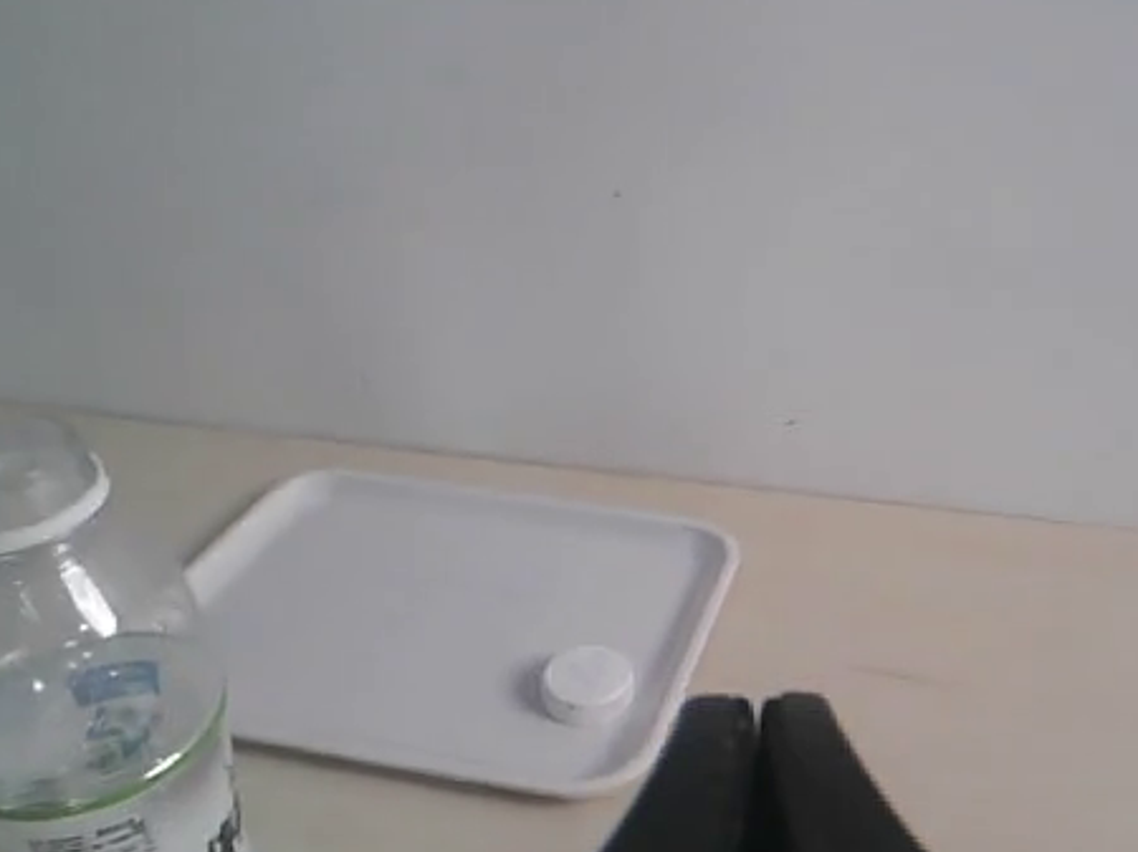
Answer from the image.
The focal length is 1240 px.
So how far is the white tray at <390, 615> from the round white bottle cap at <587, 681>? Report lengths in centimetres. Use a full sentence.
The real-world distance between the white tray at <390, 615> and the round white bottle cap at <587, 681> is approximately 11.7 cm.
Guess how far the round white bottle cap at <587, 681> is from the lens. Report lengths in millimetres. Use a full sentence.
The round white bottle cap at <587, 681> lies at roughly 543 mm from the camera.
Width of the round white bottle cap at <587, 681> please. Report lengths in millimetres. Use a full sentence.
Measured across, the round white bottle cap at <587, 681> comes to 39 mm.
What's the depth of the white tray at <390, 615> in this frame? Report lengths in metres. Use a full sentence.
The white tray at <390, 615> has a depth from the camera of 0.598 m.
